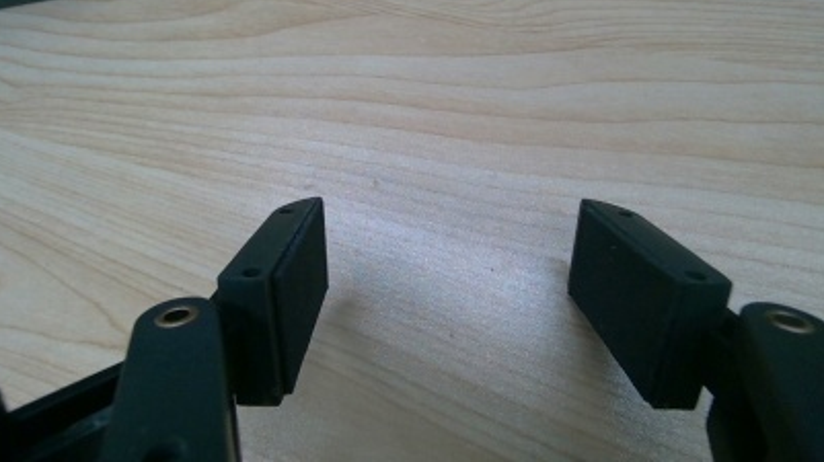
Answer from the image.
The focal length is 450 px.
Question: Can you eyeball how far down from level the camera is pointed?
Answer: 62 deg

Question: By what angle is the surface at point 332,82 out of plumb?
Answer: 90 deg

